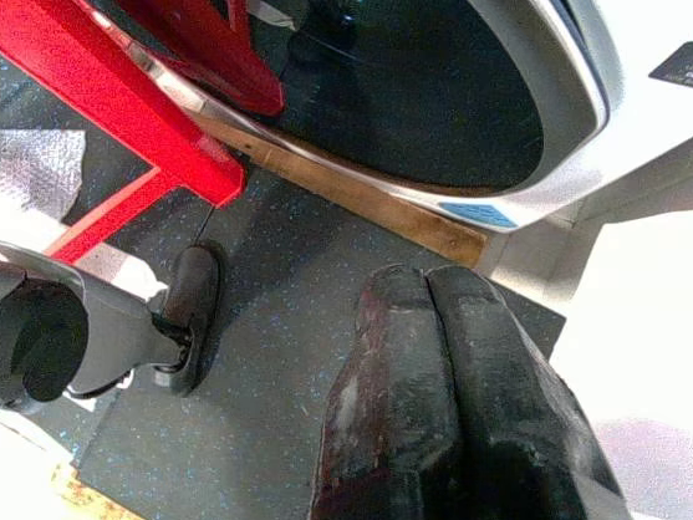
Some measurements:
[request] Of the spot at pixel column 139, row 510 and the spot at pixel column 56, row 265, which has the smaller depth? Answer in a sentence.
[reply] Of the spot at pixel column 56, row 265 and the spot at pixel column 139, row 510, the one nearer the lens is the spot at pixel column 56, row 265.
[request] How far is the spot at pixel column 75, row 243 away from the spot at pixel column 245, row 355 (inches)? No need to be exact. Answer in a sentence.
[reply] In the real scene, the spot at pixel column 75, row 243 and the spot at pixel column 245, row 355 are separated by 10 inches, point to point.
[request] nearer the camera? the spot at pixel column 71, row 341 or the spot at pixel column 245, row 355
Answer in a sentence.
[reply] Of the spot at pixel column 71, row 341 and the spot at pixel column 245, row 355, the one in front from the camera's view is the spot at pixel column 71, row 341.
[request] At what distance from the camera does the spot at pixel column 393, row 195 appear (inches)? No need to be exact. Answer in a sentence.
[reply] Measured from the camera, the spot at pixel column 393, row 195 is 28 inches away.
